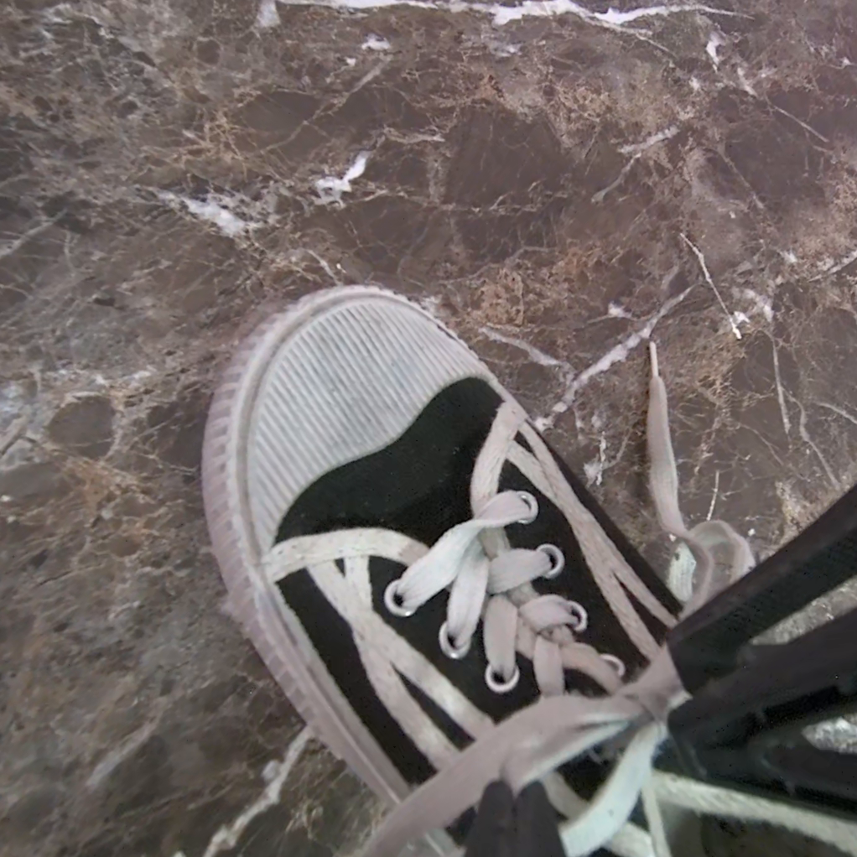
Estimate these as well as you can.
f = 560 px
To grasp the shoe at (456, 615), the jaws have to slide left.
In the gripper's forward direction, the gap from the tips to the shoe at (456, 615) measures 1.9 in.
